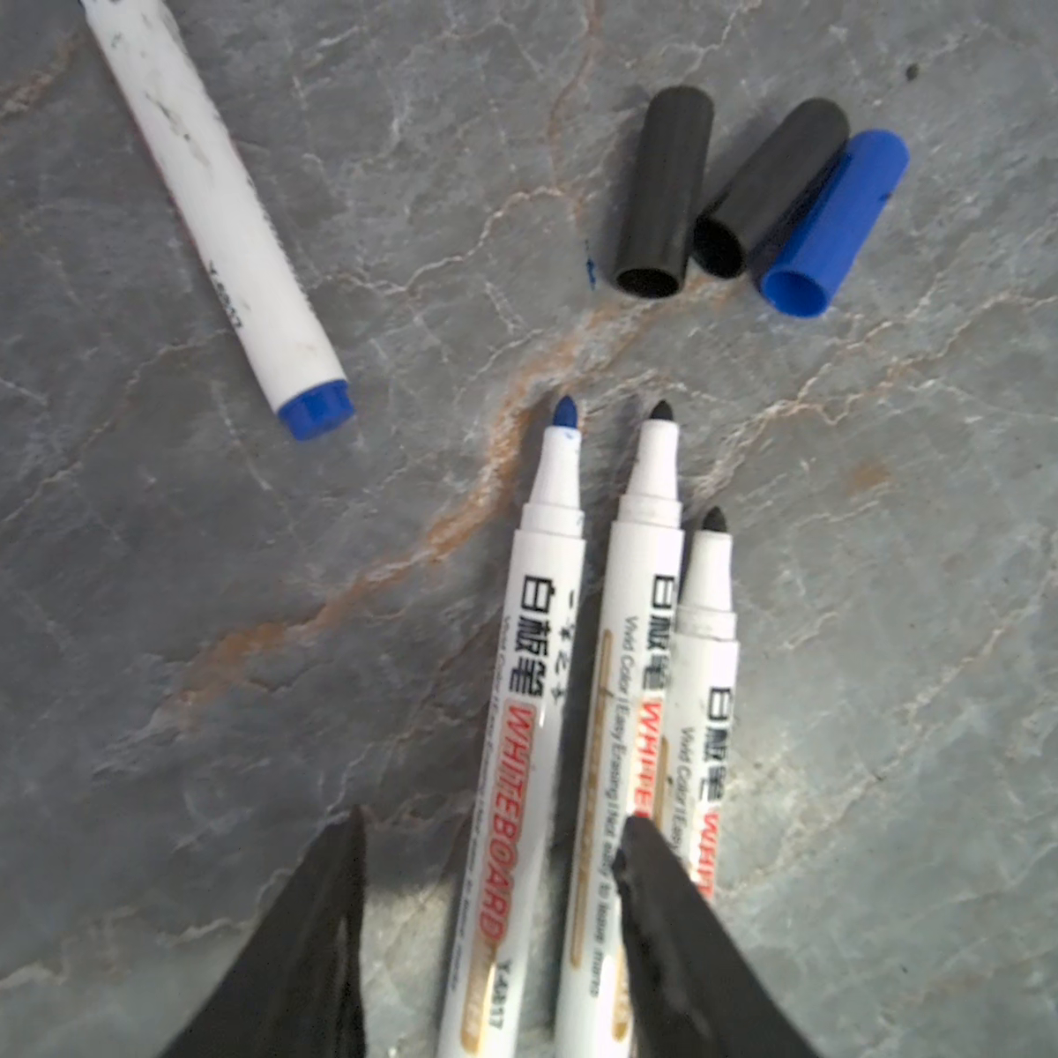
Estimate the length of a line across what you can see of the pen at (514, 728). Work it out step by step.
Actual span ~ 1.4 cm
Endpoints: (487, 724), (559, 735)
Apparent span = sqrt((559 - 487)**2 + (735 - 724)**2) = 73 px
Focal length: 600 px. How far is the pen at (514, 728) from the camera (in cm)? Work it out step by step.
Distance from the camera = focal length * actual span / apparent span = 600 * 1.4 / 73 = 11.5 cm
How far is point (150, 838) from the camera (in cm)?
11.2
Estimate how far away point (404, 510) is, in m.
0.12
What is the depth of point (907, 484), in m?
0.13
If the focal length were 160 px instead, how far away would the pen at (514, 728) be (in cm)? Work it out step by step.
Distance from the camera = focal length * actual span / apparent span = 160 * 1.4 / 73 = 3.1 cm
